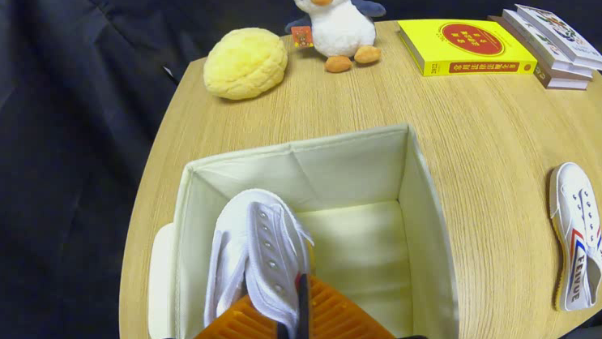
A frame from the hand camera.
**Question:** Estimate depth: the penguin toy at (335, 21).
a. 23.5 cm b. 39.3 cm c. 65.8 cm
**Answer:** b

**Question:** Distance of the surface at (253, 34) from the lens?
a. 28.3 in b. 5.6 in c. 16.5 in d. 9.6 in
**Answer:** c

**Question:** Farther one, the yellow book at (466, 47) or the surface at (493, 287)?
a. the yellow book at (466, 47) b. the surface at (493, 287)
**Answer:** a

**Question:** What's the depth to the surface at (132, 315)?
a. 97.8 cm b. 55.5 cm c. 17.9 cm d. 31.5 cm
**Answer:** d

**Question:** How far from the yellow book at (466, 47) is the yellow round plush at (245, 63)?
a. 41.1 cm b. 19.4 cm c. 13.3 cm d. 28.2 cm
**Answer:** a

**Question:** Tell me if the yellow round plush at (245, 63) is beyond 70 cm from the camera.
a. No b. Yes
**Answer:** a

